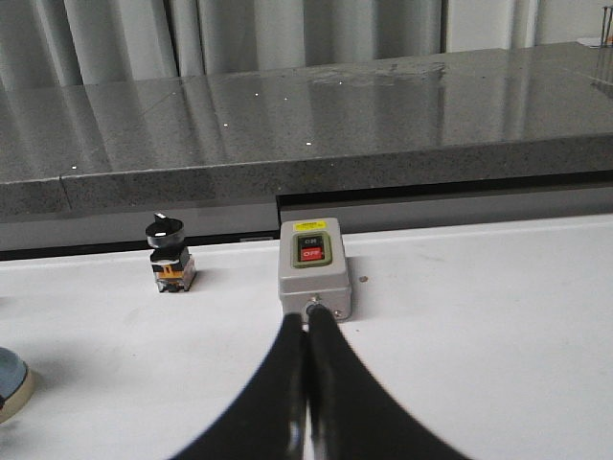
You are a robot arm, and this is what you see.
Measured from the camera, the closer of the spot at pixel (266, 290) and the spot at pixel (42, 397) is the spot at pixel (42, 397).
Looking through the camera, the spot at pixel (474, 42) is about 1054mm away.
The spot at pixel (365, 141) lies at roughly 524mm from the camera.
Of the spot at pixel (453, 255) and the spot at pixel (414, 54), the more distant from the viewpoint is the spot at pixel (414, 54).
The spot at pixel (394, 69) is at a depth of 915mm.
